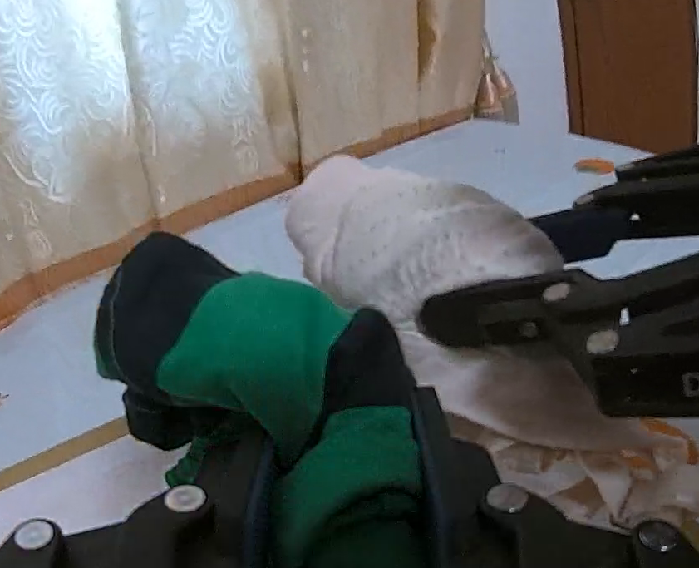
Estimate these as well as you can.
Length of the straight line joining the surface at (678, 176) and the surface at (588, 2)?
101.5 cm

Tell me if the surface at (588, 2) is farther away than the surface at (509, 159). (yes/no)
yes

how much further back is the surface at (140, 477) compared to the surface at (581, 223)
10.0 cm

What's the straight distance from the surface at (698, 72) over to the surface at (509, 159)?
140.3 cm

